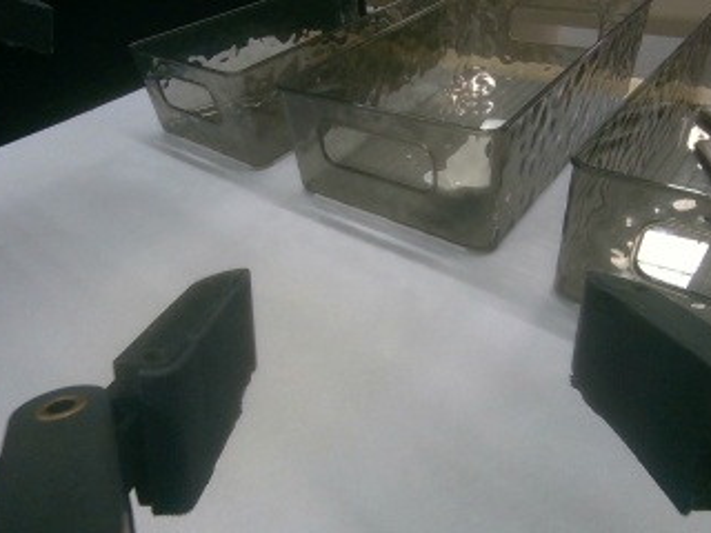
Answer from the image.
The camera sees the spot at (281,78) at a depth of 35.9 centimeters.
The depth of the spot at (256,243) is 31.2 centimeters.
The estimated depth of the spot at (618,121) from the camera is 22.0 centimeters.
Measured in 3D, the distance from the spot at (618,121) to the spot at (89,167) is 40.8 centimeters.
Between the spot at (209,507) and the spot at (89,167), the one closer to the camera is the spot at (209,507).
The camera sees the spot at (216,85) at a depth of 35.0 centimeters.
